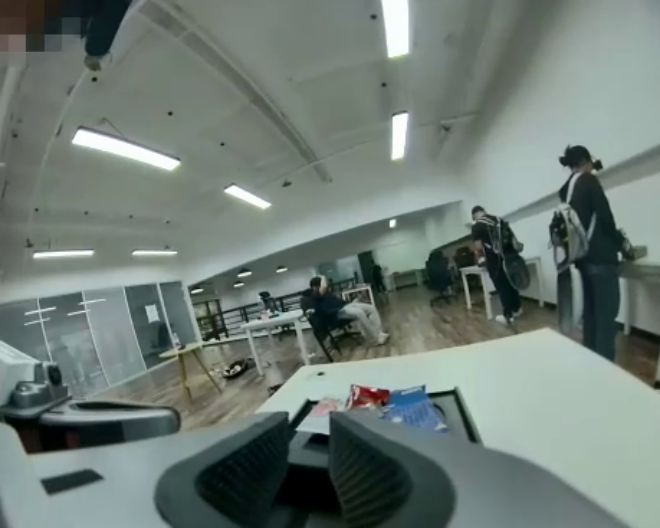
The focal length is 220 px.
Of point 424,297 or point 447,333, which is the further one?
point 424,297

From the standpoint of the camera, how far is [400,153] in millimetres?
3433

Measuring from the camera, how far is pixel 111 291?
3.621m

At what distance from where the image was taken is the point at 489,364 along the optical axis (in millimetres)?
402

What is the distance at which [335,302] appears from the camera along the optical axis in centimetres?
313.9

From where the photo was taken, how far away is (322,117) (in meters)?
2.998

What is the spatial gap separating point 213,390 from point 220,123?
356.1 centimetres

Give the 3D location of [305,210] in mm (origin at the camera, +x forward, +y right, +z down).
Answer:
(4873, -533, -1200)

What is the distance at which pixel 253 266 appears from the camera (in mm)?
5281

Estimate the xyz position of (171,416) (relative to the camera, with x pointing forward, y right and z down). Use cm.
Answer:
(11.1, -11.8, 10.9)

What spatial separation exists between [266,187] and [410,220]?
3395 mm

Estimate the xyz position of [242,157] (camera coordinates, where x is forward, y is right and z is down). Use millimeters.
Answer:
(3353, -1401, -1806)

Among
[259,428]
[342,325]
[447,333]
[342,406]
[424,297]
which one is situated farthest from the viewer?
[424,297]

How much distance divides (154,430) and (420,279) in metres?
5.789

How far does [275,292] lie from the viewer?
5183mm

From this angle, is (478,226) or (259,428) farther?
(478,226)

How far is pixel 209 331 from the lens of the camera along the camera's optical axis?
4.793 m

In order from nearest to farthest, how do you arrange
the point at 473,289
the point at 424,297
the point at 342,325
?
the point at 342,325
the point at 473,289
the point at 424,297

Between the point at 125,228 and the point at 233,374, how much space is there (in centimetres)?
396.7

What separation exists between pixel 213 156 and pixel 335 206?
8.597ft

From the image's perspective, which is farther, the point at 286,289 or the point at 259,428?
the point at 286,289

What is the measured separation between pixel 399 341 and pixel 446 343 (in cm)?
67.1

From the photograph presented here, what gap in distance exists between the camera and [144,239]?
14.468 feet
